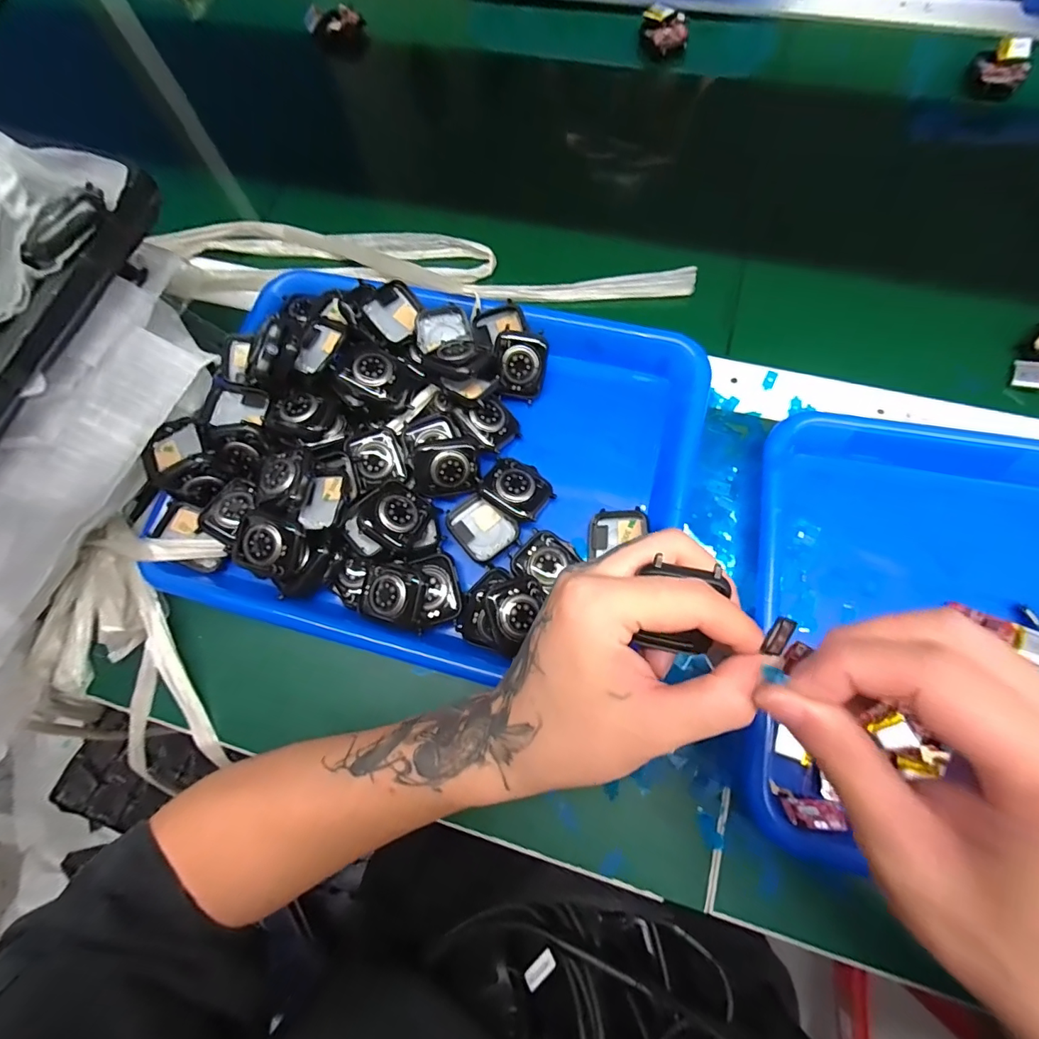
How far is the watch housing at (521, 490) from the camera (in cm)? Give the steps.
Edge pixels: (491, 469), (544, 507)
Physical span: about 4.3 cm
Span in the image = sqrt((544 - 491)^2 + (507 - 469)^2) = 65 px
Focal length: about 470 px
Depth = focal length * physical span / span in the image = 470 * 4.3 / 65 = 31.1 cm
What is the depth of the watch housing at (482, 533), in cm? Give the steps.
Edge pixels: (464, 501), (504, 550)
Physical span: about 4.2 cm
Span in the image = sqrt((504 - 464)^2 + (550 - 501)^2) = 63 px
Depth = focal length * physical span / span in the image = 470 * 4.2 / 63 = 31.3 cm
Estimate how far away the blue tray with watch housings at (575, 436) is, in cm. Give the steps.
Edge pixels: (242, 328), (699, 454)
Physical span: about 31.8 cm
Span in the image = sqrt((699 - 242)^2 + (454 - 328)^2) = 474 px
Depth = focal length * physical span / span in the image = 470 * 31.8 / 474 = 31.5 cm
